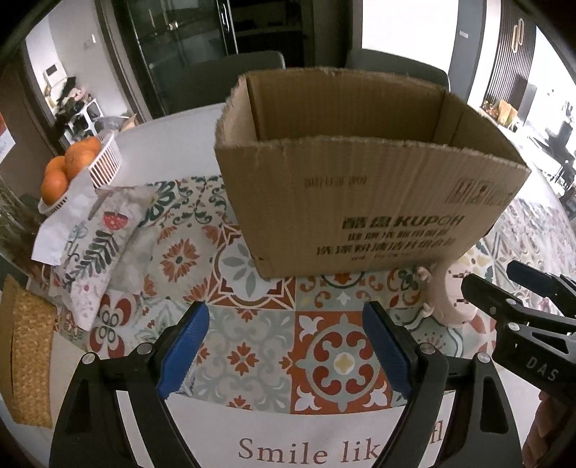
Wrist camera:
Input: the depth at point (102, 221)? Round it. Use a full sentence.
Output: Along the camera's viewing axis, point (102, 221) is 21 cm out.
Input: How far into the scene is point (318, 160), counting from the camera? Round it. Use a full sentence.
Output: From the viewpoint of this photo, point (318, 160) is 10 cm away.
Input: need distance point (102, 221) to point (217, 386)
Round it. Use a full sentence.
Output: The distance separating point (102, 221) and point (217, 386) is roughly 24 cm.
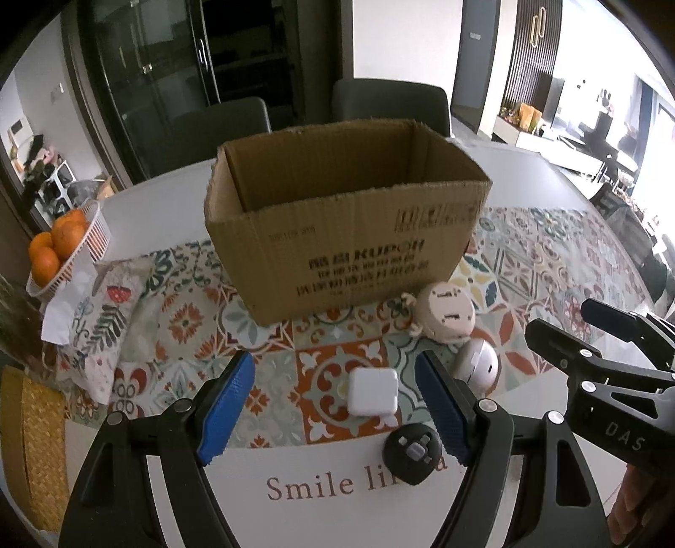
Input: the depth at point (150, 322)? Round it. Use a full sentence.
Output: Along the camera's viewing axis, point (150, 322) is 29 cm out.
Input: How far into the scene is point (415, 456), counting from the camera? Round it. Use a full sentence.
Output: From the viewpoint of this photo, point (415, 456) is 18 cm away.
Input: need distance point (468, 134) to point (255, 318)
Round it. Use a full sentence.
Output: The distance separating point (468, 134) and point (255, 318) is roughly 316 cm.
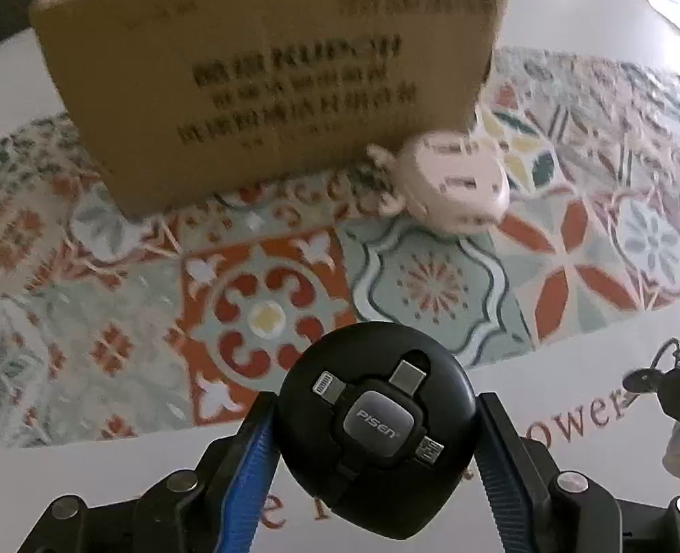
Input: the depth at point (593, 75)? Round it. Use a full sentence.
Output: Along the camera's viewing axis, point (593, 75) is 35 cm out.
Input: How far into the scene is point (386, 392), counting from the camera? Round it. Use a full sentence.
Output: From the viewpoint of this photo, point (386, 392) is 10 cm away.
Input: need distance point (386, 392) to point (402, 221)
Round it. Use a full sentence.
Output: The distance separating point (386, 392) and point (402, 221) is roughly 16 cm.
